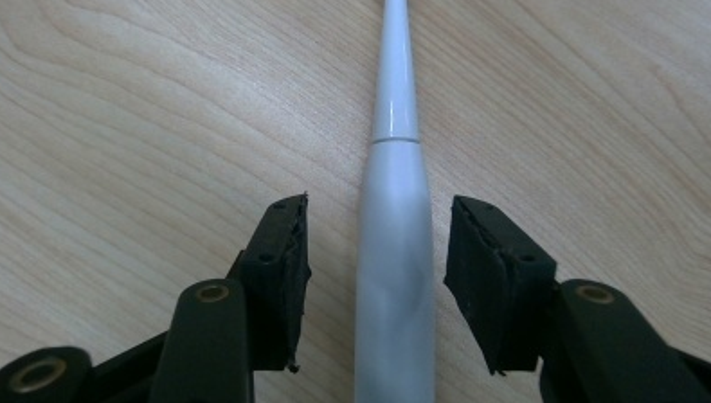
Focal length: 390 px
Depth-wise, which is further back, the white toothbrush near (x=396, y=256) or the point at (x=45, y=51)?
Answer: I'd go with the point at (x=45, y=51).
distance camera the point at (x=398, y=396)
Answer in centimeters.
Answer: Its depth is about 9.4 centimeters.
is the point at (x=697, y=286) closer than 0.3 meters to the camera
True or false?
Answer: True.
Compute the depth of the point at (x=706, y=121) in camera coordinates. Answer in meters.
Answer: It's 0.144 meters away.
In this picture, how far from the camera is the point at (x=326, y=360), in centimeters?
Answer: Close to 13.4 centimeters.
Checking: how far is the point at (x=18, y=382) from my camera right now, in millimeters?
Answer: Close to 50 millimeters.
